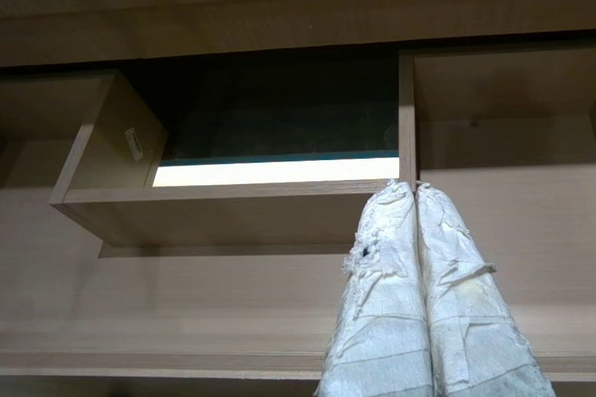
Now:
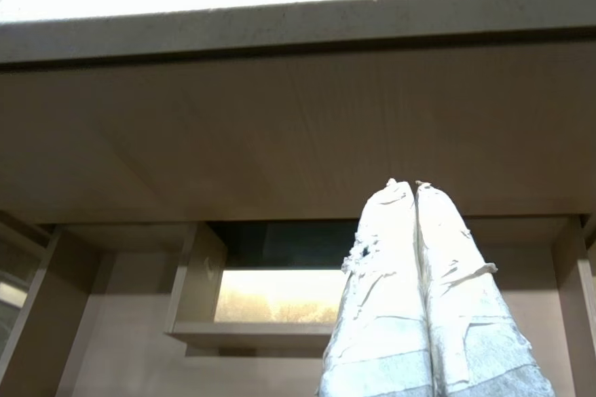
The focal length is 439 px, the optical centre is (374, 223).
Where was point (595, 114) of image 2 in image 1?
out of view
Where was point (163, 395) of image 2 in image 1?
[65, 307]
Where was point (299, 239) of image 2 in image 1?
[261, 124]
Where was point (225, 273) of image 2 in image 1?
[163, 165]
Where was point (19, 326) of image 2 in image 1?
out of view
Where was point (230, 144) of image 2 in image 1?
out of view
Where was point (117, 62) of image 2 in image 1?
out of view
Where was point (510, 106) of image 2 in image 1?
out of view
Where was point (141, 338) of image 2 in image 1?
[44, 237]
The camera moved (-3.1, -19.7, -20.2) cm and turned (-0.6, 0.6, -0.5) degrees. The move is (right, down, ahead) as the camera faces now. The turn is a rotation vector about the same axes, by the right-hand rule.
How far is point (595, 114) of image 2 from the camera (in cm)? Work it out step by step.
Match in image 1: out of view, so can't triangulate
Estimated depth ≈ 44.8 cm
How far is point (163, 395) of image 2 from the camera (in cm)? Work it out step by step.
Match in image 1: (65, 307)
Lens distortion: small
Corrected for the turn = (65, 307) rotated by (0.6, -0.6, 0.5) degrees = (58, 300)
Shift in x = 58 - 163 = -105 px
Pixels from centre = 58 - 374 = -316 px
Depth = (focal length · move right - pixels from centre · move ahead) / shift = (439 · (-3.1) - (-316) · (-20.2)) / (-105) = (-1360.9 - 6383.2) / (-105) = -7744.1 / (-105) = 73.8 cm
